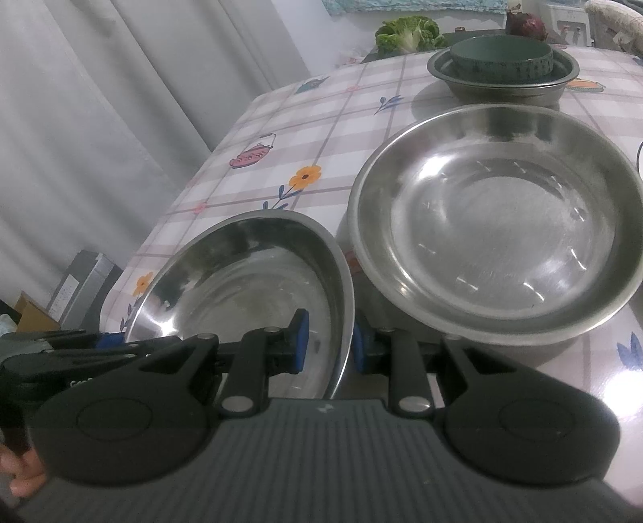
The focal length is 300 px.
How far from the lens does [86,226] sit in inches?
35.37

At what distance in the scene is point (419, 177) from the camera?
0.217 m

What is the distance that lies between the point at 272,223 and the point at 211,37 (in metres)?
1.639

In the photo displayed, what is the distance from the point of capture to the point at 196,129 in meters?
1.285

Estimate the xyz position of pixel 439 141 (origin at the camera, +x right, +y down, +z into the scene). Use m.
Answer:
(0.091, -0.082, 0.221)

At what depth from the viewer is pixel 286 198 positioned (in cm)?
28.9

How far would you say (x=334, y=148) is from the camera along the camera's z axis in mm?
316

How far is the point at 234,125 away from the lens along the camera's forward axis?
53.4 centimetres

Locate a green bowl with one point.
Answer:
(500, 58)

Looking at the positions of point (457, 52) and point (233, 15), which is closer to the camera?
point (457, 52)

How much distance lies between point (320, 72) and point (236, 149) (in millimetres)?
1574

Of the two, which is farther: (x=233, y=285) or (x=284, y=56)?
(x=284, y=56)

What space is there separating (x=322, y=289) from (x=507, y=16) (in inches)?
26.95

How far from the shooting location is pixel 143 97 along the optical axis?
101.0 centimetres

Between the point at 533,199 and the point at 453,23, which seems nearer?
the point at 533,199

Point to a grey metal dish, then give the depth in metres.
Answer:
[502, 83], 0.206 metres

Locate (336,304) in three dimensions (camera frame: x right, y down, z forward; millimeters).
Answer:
(5, 31, 153)

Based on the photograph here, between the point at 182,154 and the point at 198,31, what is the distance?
69.8cm

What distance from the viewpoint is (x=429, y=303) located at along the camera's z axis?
0.527 feet
